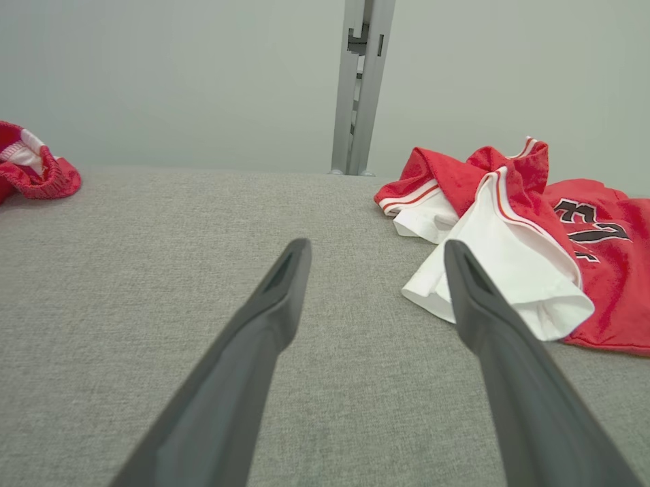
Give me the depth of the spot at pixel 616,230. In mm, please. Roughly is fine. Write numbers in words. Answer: Two hundred eighty-one millimetres
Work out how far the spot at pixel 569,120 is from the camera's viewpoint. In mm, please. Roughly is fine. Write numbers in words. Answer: Six hundred eighty-eight millimetres
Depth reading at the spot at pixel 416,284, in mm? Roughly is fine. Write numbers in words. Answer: Two hundred twenty-five millimetres
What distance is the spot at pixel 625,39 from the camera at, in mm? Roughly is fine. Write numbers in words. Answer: Five hundred eighty-six millimetres
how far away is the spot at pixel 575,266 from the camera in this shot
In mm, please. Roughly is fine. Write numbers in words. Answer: Two hundred eight millimetres
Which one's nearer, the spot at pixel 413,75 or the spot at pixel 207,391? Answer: The spot at pixel 207,391
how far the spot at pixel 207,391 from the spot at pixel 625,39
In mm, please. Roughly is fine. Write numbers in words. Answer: Nine hundred fifty millimetres
